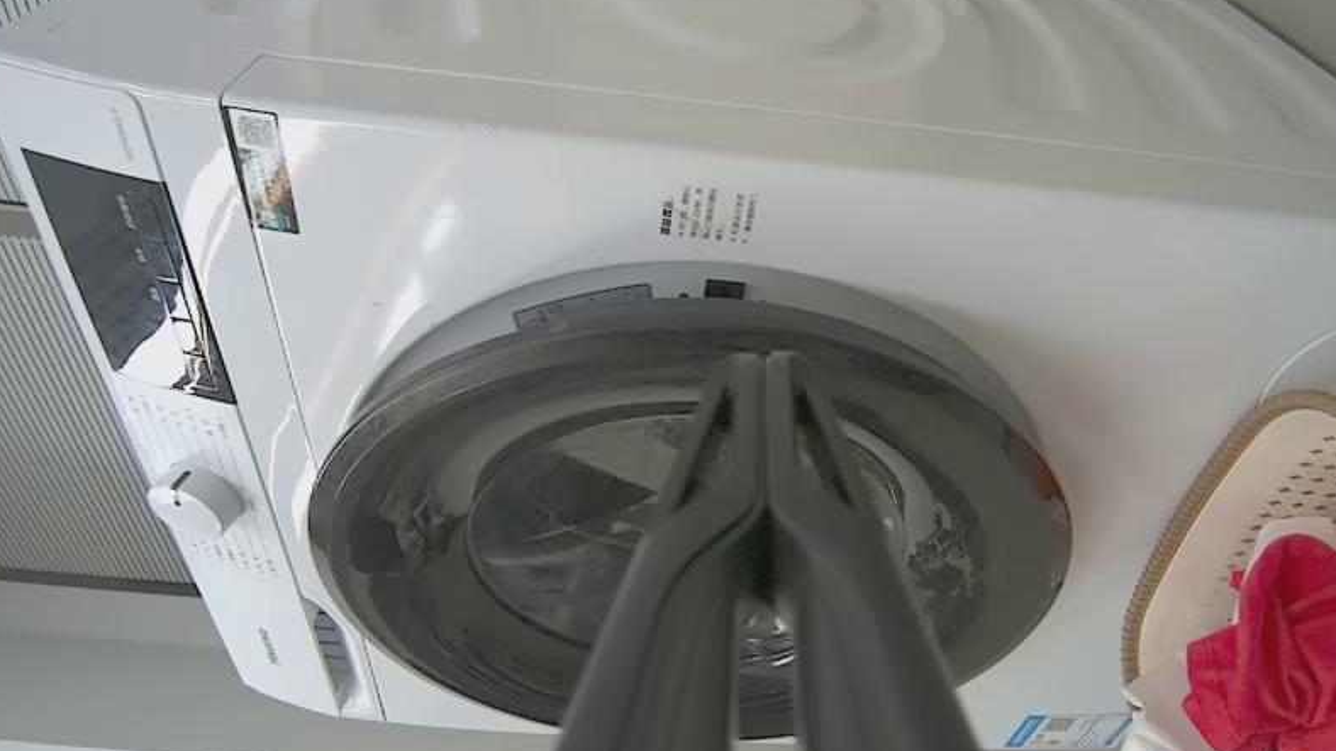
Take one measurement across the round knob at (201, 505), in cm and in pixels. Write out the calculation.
True span ≈ 5.0 cm
Opposite edges: (160, 478), (229, 524)
Apparent span = sqrt((229 - 160)^2 + (524 - 478)^2) = 83 px
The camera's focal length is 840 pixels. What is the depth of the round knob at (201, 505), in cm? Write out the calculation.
Distance = focal length * true span / apparent span = 840 * 5.0 / 83 = 50.6 cm
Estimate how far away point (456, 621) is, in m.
0.57
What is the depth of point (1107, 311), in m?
0.45
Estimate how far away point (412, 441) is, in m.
0.44
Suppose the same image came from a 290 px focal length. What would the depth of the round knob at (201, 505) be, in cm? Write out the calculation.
Distance = focal length * true span / apparent span = 290 * 5.0 / 83 = 17.5 cm
